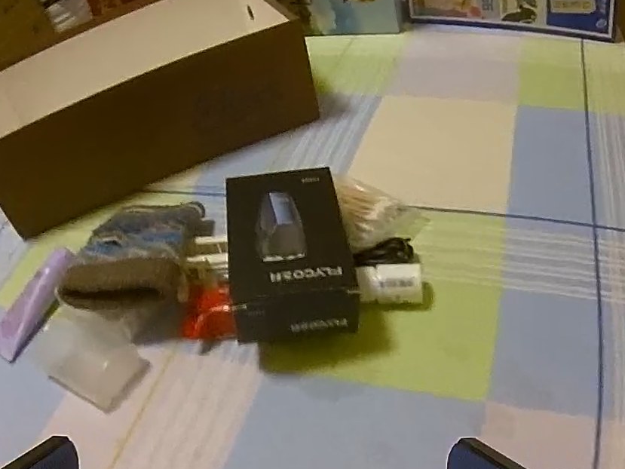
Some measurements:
Prompt: Which object has the greater depth, the black box at (292, 273) or the brown cardboard box at (10, 28)?
Response: The brown cardboard box

Prompt: How far should the jaws open to grab the black box at (292, 273) in millimeters?
Response: About 78mm

